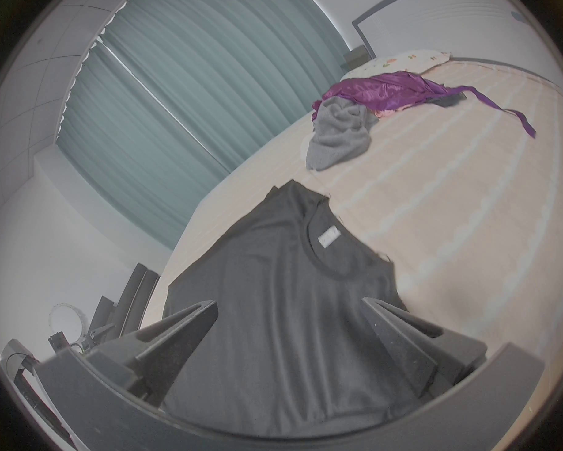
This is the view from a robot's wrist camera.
ok so the surface at (345, 120) and the surface at (147, 223), which one is further away from the camera in this shot
surface at (147, 223)
Report the depth value at the surface at (260, 182). Give it in m.
0.585
Could you estimate how far the surface at (356, 167) is from the camera (m)?
0.288
Taking 0.29 m as the threshold, is the surface at (428, 202) beyond it from the camera?
No.
please estimate depth for the surface at (150, 163)
Give it in m.
1.413
The surface at (260, 182) and the surface at (150, 163): distance (m)?
1.716
Find the distance between the surface at (382, 163) and the surface at (428, 202). Give it in m.
0.125
